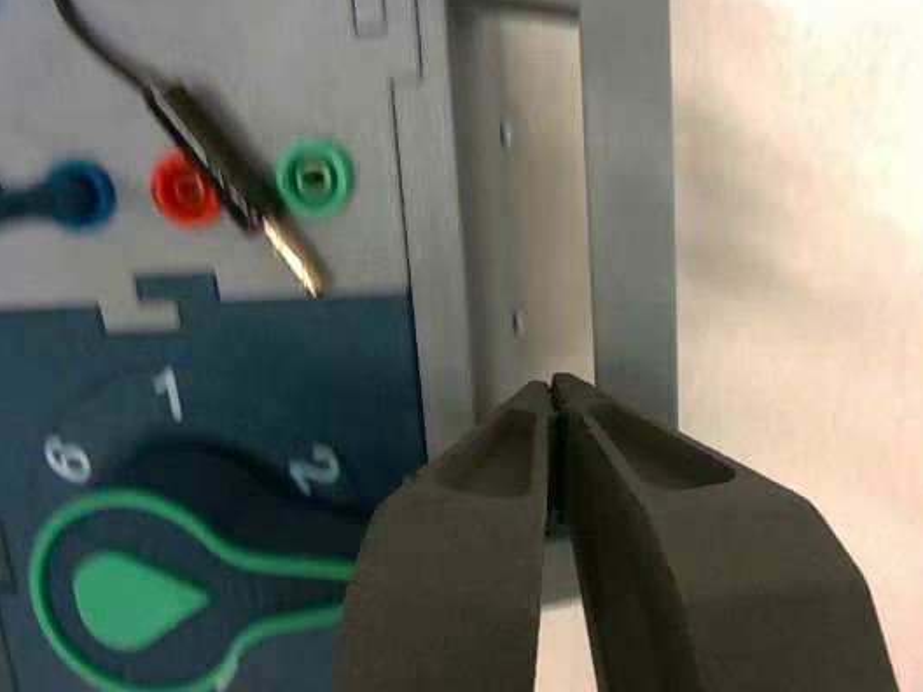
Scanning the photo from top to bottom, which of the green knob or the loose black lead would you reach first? The loose black lead.
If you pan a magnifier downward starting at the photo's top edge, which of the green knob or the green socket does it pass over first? The green socket.
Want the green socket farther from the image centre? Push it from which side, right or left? Right.
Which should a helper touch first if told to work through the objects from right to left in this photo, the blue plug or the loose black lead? The loose black lead.
